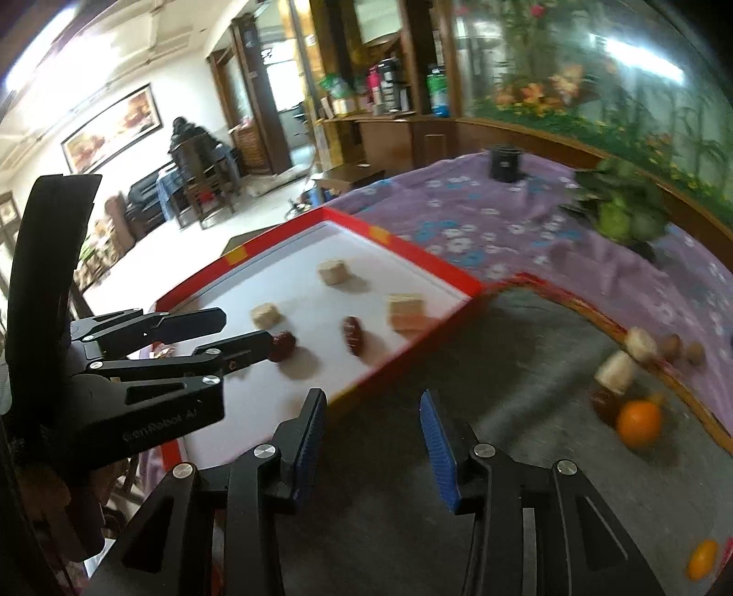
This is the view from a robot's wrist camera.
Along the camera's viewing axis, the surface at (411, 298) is 0.203 metres out.
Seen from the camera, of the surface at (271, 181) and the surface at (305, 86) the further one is the surface at (271, 181).
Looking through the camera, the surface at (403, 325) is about 0.206 metres away.
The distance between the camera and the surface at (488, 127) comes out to 1.006 metres.
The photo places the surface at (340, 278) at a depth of 0.265 metres.
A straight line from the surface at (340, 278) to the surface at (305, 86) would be 2.265 metres long.
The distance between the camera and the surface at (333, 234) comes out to 0.343 metres.
